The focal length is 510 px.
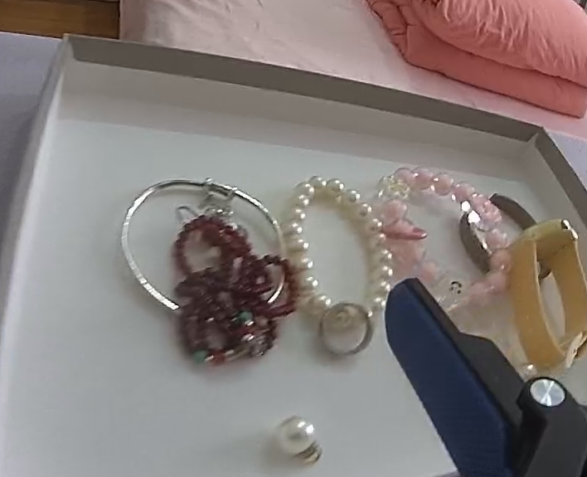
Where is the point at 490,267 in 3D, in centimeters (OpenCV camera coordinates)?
(10.2, 1.8, 25.0)

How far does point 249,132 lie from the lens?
26.2 centimetres

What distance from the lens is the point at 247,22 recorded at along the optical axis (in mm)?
984

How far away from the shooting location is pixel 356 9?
1.231m

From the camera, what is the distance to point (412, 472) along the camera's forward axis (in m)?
0.178

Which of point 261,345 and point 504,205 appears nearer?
point 261,345

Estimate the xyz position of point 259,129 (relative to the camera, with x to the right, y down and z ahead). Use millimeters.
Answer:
(-18, -57, 265)

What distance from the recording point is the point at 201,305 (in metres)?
0.183

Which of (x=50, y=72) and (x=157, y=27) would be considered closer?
(x=50, y=72)

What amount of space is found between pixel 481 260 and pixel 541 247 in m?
0.036

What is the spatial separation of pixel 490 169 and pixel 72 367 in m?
0.283

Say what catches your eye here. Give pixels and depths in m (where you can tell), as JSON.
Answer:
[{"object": "dark red bead bracelet", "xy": [230, 294]}, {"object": "white pearl bracelet", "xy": [334, 245]}, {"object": "white tray", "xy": [89, 120], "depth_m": 0.228}, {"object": "yellow watch", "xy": [550, 294]}, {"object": "pink bead bracelet", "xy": [438, 195]}, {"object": "single pearl earring", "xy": [294, 440], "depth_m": 0.164}]

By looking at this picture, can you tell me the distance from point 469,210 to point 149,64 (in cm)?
18.7

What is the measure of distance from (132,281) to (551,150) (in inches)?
11.66

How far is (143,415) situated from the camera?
15.7 cm

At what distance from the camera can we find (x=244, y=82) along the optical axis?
25.9cm

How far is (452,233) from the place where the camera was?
274 mm

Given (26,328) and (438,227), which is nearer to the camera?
(26,328)
